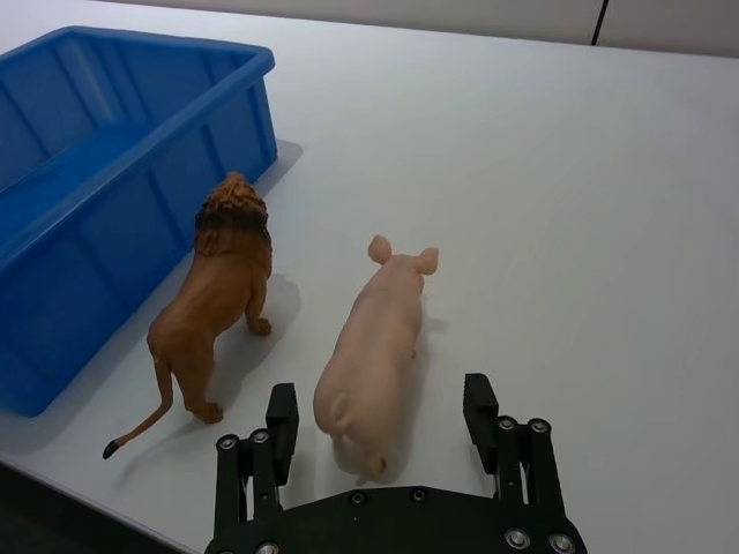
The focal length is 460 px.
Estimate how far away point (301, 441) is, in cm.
18.6
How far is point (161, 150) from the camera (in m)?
0.217
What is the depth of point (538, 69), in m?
0.405
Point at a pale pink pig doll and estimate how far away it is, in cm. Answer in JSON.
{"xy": [358, 401], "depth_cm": 15.0}
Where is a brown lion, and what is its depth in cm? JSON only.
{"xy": [224, 287], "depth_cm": 18.1}
